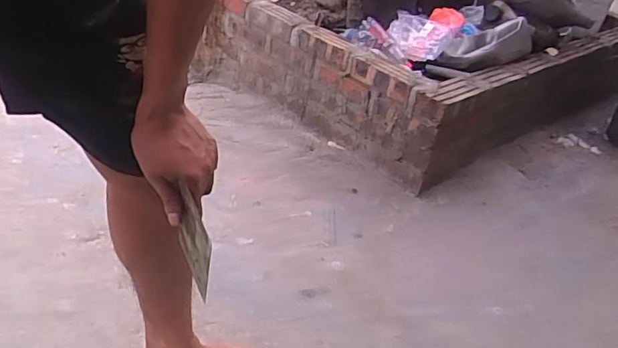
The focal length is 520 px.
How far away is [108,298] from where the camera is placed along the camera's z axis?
0.990 m

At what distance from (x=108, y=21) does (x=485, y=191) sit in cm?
115.6

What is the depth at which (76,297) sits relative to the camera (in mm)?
985

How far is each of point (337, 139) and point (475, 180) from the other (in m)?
0.407

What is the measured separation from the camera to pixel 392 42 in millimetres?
1553

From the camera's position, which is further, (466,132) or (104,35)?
(466,132)

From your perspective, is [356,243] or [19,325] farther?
[356,243]

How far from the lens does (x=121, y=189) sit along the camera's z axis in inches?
25.55

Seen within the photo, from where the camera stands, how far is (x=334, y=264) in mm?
1134

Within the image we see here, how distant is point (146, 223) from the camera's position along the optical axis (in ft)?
2.191

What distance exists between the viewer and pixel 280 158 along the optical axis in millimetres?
1438

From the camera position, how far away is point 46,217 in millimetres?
1160

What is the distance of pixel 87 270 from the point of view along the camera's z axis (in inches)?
40.95

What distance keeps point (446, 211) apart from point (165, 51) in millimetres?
1009

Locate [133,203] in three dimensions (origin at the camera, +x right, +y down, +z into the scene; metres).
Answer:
(-0.223, 0.037, 0.656)

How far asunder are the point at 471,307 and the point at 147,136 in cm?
84.0

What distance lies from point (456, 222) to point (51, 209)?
3.216 ft

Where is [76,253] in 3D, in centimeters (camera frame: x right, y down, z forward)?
(-48.5, 16.7, 107.6)

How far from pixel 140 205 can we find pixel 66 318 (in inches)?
16.96

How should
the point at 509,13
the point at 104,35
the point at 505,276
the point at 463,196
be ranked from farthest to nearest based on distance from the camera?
the point at 509,13 > the point at 463,196 > the point at 505,276 > the point at 104,35

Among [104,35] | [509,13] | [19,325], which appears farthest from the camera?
[509,13]

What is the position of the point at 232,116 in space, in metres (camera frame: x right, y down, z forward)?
(-0.228, -0.170, 1.537)

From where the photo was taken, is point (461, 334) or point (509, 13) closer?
point (461, 334)
